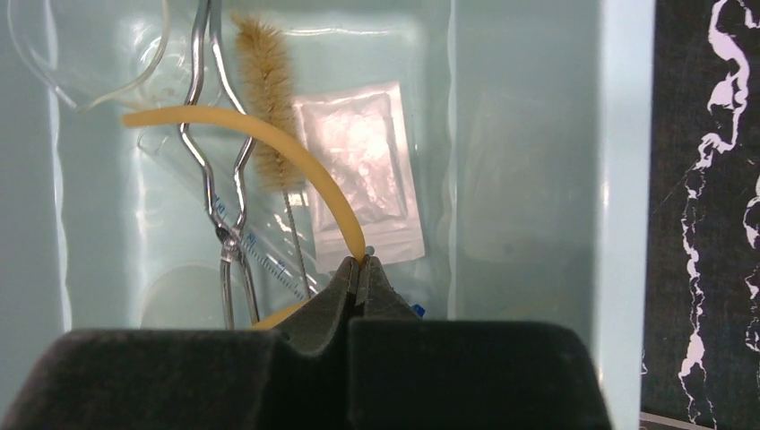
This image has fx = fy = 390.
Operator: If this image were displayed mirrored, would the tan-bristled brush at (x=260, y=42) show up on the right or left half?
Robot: Right
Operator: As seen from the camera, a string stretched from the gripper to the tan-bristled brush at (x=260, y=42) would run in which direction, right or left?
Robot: Left
